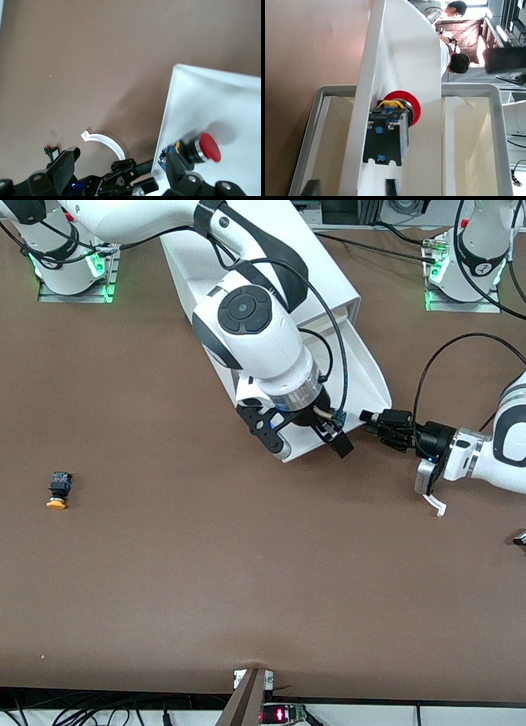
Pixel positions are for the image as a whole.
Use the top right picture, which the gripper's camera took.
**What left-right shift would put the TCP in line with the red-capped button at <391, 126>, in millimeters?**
27 to the right

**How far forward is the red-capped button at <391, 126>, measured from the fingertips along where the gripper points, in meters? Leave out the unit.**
0.029

